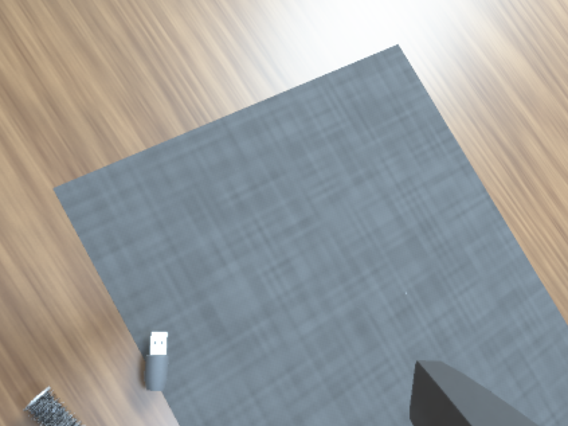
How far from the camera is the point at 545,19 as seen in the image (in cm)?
44.3

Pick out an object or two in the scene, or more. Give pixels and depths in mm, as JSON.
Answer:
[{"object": "plug", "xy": [156, 363], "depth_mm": 258}]

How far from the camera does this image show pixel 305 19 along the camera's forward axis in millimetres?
365

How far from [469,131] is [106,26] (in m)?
0.256

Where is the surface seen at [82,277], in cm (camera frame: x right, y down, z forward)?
(-10.8, 3.5, 27.0)

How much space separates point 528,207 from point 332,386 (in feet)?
0.653

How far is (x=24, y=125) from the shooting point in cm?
28.2

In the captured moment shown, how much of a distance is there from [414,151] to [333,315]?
130 millimetres

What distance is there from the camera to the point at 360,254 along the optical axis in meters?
0.327

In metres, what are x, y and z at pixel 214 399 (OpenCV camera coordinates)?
(-0.038, 0.101, 0.274)

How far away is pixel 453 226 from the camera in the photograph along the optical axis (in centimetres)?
35.6

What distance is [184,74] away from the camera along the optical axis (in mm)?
323

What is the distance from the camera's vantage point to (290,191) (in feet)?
1.062

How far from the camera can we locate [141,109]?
307 millimetres
